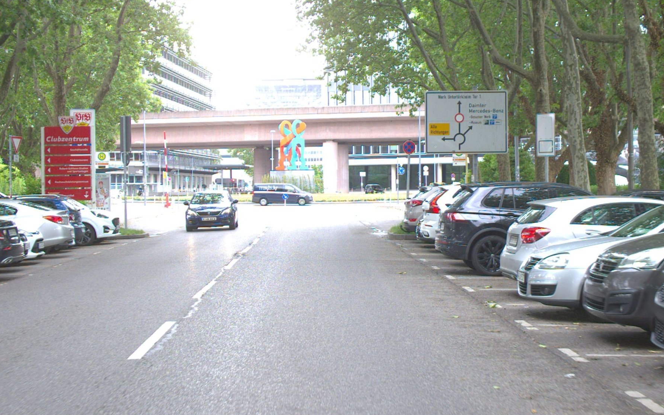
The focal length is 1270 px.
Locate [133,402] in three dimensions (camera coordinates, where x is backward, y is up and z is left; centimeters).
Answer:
(-915, -139, 142)

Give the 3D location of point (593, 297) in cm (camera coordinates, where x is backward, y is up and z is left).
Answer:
(-1313, -93, -270)

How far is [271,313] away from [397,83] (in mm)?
39174

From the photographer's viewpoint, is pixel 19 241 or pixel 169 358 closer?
pixel 169 358

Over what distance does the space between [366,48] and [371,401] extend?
45.8m

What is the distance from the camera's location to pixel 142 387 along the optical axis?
972cm

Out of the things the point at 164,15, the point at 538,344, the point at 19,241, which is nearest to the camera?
the point at 538,344

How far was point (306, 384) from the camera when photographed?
9.91m

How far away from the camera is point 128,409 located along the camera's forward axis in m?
8.85

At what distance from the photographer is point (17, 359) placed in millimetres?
11629

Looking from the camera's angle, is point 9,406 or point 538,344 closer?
point 9,406

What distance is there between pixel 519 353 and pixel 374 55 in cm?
4361

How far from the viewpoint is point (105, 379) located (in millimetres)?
10217

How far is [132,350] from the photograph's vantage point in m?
12.0

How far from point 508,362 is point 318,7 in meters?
39.7

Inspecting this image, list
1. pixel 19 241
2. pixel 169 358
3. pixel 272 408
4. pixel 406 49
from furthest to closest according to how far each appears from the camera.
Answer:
pixel 406 49, pixel 19 241, pixel 169 358, pixel 272 408

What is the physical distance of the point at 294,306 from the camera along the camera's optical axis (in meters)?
16.3

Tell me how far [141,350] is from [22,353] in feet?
3.81

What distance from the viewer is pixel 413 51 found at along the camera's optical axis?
53866 millimetres

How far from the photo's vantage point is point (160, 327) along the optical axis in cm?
1377

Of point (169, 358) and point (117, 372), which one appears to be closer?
point (117, 372)

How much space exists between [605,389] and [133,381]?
3.71 meters

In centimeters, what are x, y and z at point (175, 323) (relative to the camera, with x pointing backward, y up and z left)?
(-1440, -130, 177)
